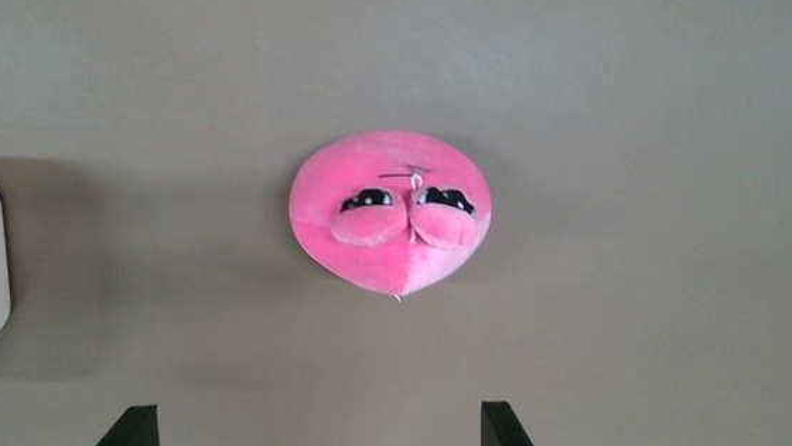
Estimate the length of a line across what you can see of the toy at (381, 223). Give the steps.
Real size ≈ 15.3 cm
Endpoints: (352, 283), (426, 134)
Size in pixels = √((426 - 352)² + (283 - 134)²) = 166 px
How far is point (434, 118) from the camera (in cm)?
57.9
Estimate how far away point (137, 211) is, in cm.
60.1
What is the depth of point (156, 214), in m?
0.602
